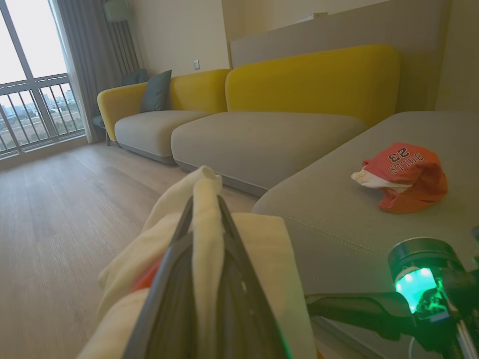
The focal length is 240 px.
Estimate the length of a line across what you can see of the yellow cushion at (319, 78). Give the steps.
Physical size: about 111.2 cm
Endpoints: (233, 70), (397, 87)
Apparent size = sqrt((397 - 233)^2 + (87 - 70)^2) = 165 px
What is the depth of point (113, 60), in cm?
331.9
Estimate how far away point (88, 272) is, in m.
1.016
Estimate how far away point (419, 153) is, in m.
0.447
